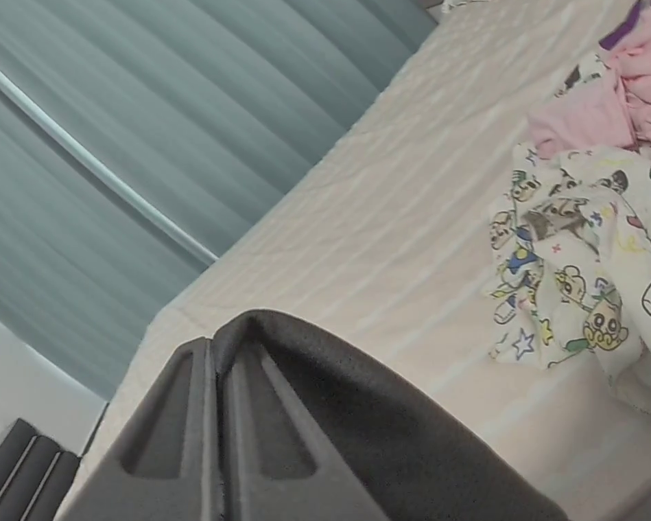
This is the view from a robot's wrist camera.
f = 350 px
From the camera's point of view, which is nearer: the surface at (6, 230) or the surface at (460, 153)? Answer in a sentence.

The surface at (460, 153) is closer.

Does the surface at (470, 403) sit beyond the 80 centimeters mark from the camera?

No

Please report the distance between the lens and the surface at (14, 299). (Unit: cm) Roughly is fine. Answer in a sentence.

The depth is 172 centimeters.

